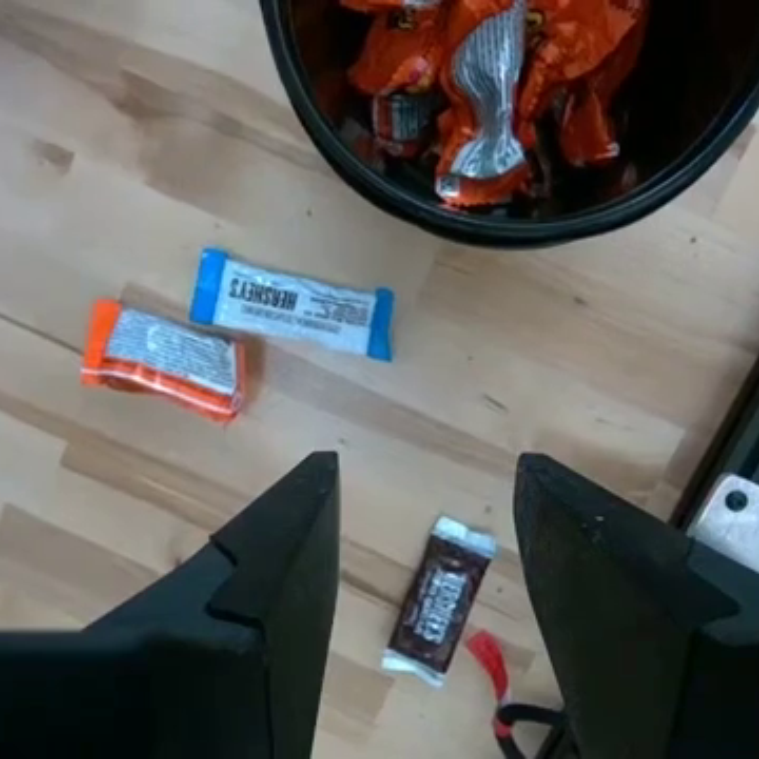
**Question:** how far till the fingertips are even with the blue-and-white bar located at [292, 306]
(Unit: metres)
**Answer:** The blue-and-white bar located at [292, 306] is 0.200 metres ahead.

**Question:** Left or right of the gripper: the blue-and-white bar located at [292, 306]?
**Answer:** It's left for the blue-and-white bar located at [292, 306].

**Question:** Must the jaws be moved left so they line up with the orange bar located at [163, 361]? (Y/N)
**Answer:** Y

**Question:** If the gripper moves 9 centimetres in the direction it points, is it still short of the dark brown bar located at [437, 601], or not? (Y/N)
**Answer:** Y

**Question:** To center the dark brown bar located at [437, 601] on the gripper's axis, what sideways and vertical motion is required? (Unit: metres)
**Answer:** To center the dark brown bar located at [437, 601] on the tool axis, the gripper moves 0.017 metres right and 0.161 metres down.

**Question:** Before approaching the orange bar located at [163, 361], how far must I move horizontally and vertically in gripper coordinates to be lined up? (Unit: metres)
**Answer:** Aligning the claw with the orange bar located at [163, 361] in the gripper's frame takes 0.109 metres left and 0.048 metres down.

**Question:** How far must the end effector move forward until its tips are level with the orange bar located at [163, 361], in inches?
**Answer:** Looks like 7.8 inches.

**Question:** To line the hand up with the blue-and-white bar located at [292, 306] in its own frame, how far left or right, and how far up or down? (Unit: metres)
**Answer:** The sideways and vertical offset from the gripper's axis to the blue-and-white bar located at [292, 306] is 0.050 metres left and 0.023 metres down.

